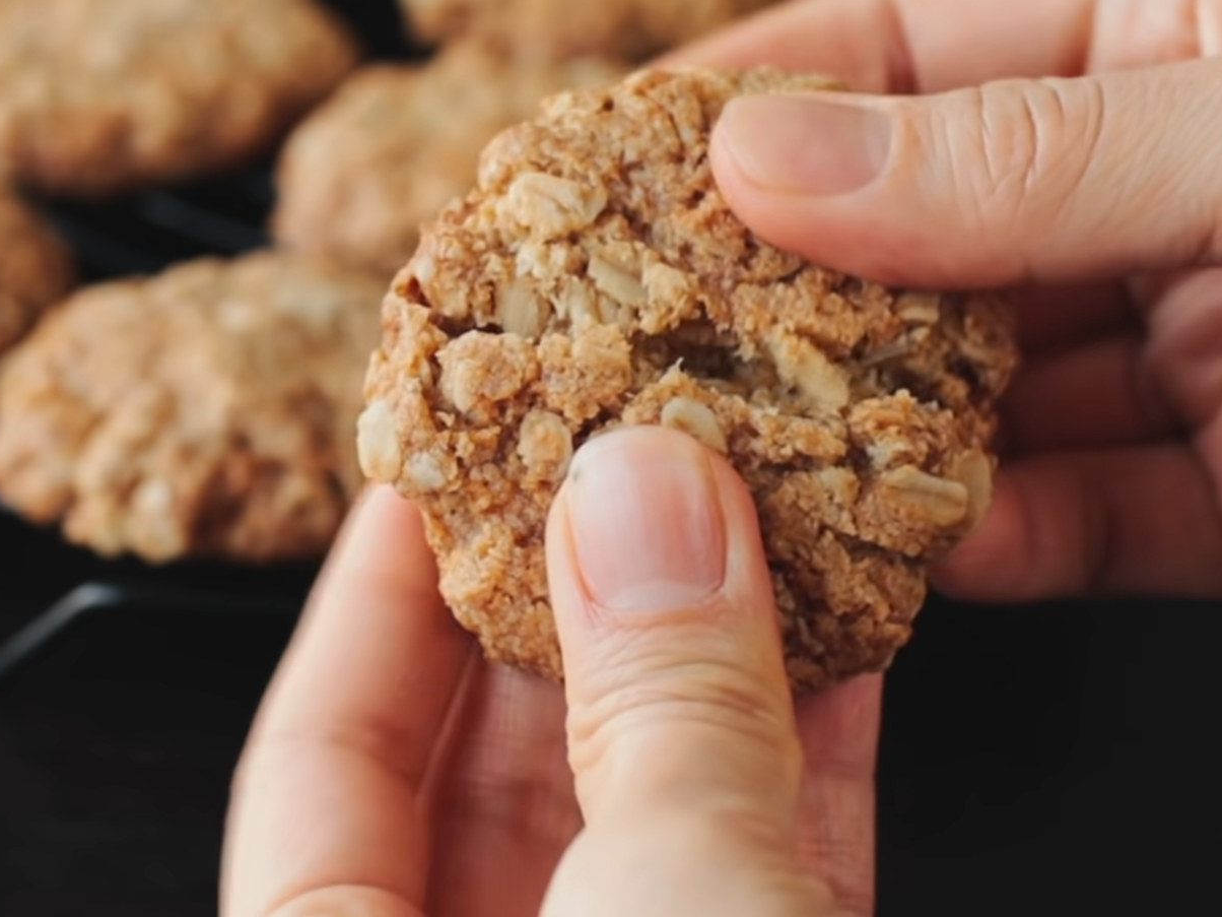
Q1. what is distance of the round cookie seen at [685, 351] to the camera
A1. 0.253 m

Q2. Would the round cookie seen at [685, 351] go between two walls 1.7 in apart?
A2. no

